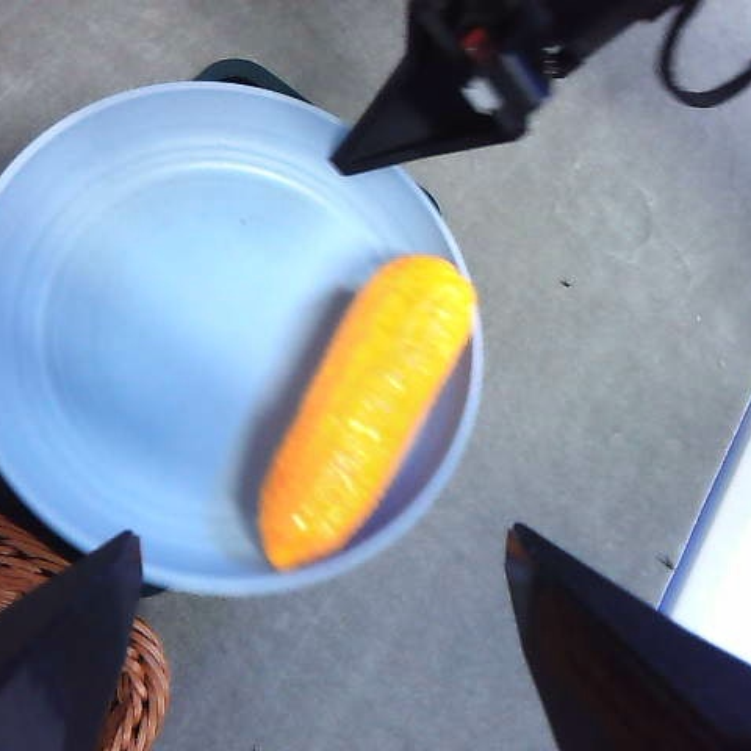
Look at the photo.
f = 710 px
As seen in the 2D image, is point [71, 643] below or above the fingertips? Point [71, 643] appears below the fingertips in the 2D image.
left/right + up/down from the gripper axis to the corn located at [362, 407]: The alignment correction needed for the corn located at [362, 407] in the gripper's frame is 0.013 meters right and 0.039 meters down.
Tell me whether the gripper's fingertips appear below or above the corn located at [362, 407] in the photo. The gripper's fingertips appear below the corn located at [362, 407] in the photo.
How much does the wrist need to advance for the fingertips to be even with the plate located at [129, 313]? The approach-axis offset between the TCP and the plate located at [129, 313] is 0.200 meters.
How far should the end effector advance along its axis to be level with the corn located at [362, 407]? Ignoring sideways offset, the corn located at [362, 407] is ahead of the fingertips along the tool axis by 0.155 meters.
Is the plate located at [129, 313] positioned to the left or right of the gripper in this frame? The lateral correction needed for the plate located at [129, 313] is to the left.
